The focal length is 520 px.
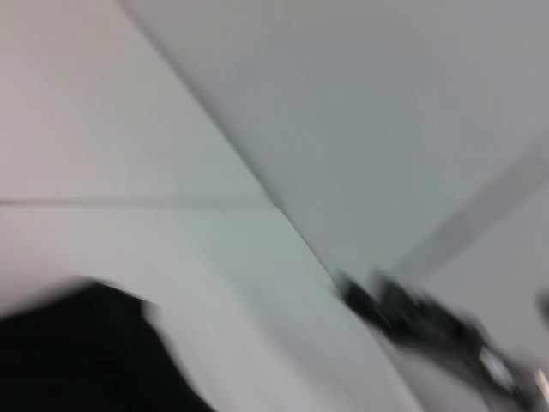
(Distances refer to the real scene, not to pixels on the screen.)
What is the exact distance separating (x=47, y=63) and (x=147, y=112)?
0.448 feet

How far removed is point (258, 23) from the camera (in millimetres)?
806

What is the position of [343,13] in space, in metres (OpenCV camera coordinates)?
(0.106, -0.276, 0.742)

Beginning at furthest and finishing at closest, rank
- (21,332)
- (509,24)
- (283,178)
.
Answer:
(283,178) > (509,24) > (21,332)

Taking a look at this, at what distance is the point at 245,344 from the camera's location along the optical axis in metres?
0.505

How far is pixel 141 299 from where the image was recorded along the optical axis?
1.392 feet

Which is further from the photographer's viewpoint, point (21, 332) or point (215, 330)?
point (215, 330)

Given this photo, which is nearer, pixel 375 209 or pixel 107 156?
pixel 107 156

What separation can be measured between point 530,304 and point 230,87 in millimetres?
531

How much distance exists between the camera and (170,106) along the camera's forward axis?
2.386ft

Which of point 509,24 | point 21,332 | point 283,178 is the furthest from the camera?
point 283,178

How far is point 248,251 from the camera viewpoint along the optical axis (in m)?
0.632

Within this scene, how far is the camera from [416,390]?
73.1 centimetres

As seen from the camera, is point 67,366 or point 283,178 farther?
point 283,178

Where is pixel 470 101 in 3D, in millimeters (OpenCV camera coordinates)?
(258, -137, 674)

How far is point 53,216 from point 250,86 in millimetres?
474

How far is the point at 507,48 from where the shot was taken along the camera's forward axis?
0.651 m

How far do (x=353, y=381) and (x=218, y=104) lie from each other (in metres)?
0.475

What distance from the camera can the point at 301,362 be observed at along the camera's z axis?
0.566 meters

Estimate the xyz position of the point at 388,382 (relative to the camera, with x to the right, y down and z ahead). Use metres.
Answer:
(0.161, 0.234, 0.709)

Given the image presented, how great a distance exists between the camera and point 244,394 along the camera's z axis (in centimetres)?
45.8

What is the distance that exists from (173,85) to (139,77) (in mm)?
81

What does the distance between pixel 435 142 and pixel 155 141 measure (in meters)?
0.363
